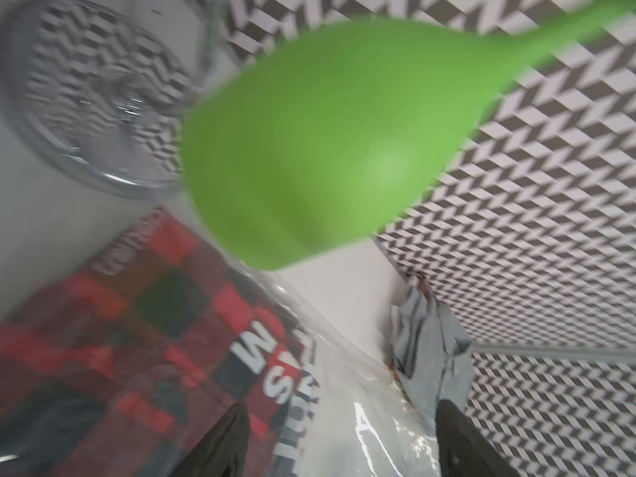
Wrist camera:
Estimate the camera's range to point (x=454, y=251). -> 57.2cm or so.
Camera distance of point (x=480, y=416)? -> About 82.0cm.
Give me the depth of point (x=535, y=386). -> Maybe 76.4cm.
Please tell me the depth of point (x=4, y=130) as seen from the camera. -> Its depth is about 20.3cm.
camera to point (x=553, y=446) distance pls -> It's 70.7cm away.
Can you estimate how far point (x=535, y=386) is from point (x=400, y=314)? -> Roughly 52.4cm.
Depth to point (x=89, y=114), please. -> Approximately 24.9cm.
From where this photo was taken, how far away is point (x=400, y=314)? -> I'd say 58.1cm.
